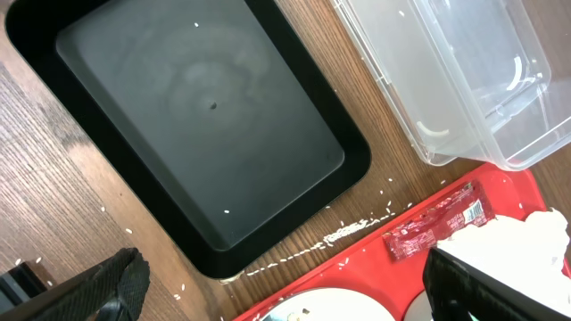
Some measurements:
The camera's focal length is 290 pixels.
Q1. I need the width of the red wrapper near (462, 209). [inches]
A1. 1.4 in

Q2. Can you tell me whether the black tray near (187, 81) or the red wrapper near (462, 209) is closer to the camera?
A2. the black tray

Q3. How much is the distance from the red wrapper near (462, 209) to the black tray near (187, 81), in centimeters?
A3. 32.0 cm

